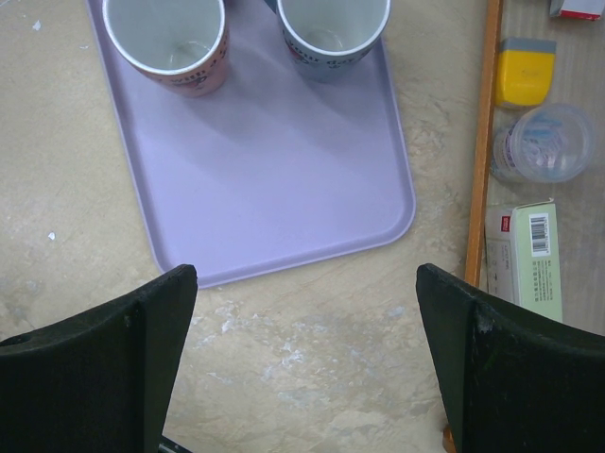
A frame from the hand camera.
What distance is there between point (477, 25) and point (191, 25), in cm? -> approx. 24.1 centimetres
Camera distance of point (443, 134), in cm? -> approx. 32.5 centimetres
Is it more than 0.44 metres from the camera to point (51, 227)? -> nope
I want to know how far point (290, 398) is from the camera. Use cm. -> approx. 33.1 centimetres
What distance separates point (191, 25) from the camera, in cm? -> approx. 26.9 centimetres
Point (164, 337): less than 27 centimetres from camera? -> yep
